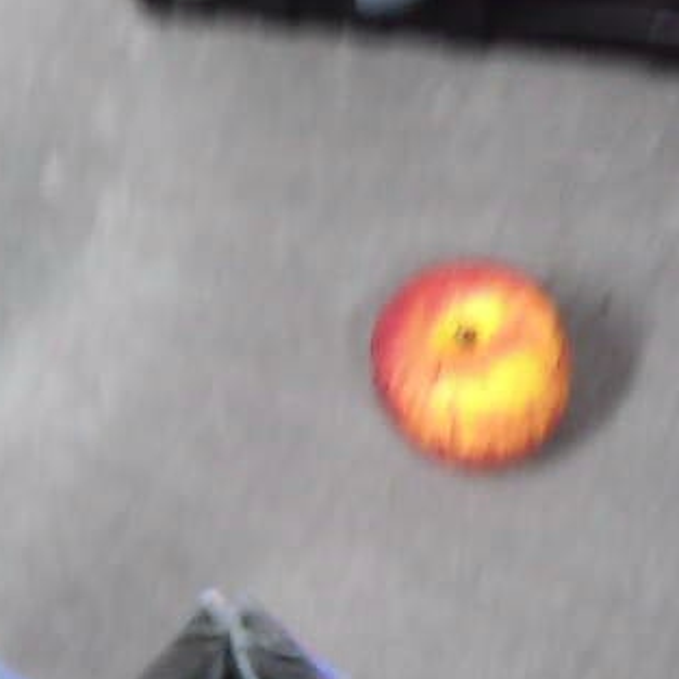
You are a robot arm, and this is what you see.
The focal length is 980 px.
Q1. Quick check: width of the apple at (469, 346), in mm?
A1. 67 mm.

Q2. Say the depth of the apple at (469, 346). [mm]
A2. 340 mm.

